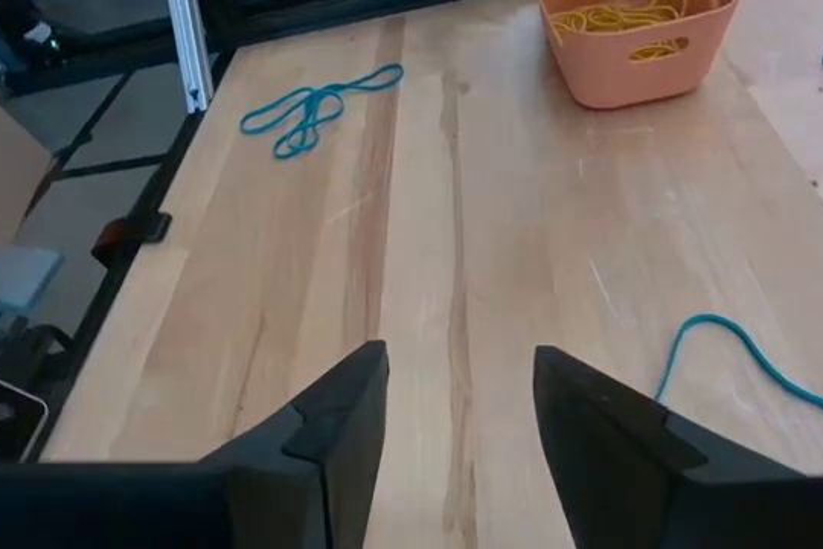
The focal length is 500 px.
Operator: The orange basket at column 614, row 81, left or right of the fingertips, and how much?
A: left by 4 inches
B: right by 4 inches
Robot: B
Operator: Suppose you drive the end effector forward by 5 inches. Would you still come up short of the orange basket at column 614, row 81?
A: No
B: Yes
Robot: B
